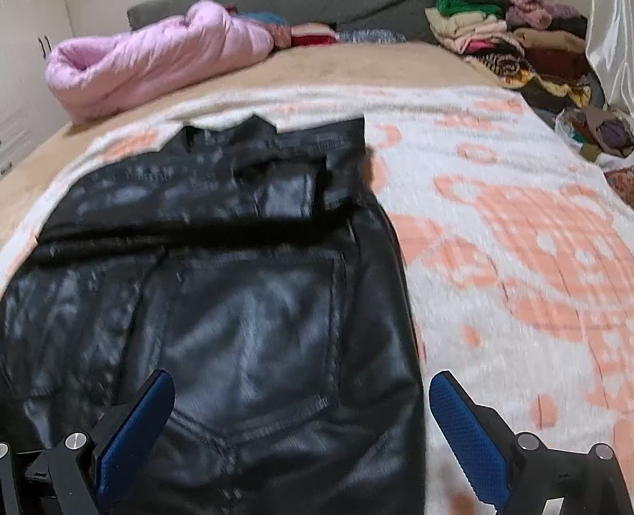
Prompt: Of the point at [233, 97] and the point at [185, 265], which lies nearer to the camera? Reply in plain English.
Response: the point at [185, 265]

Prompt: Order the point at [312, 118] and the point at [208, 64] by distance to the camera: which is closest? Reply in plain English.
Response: Should be the point at [312, 118].

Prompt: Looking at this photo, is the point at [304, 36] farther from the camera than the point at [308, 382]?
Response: yep

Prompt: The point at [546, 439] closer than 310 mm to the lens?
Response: yep

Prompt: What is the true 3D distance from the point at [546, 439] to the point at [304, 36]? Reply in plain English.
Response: approx 1870 mm

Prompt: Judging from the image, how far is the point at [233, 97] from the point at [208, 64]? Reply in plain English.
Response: It's about 498 mm.

